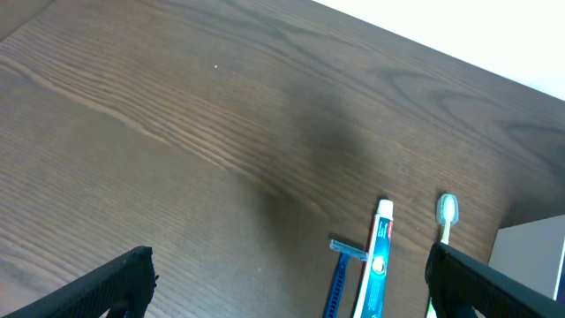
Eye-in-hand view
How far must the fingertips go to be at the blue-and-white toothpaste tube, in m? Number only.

0.251

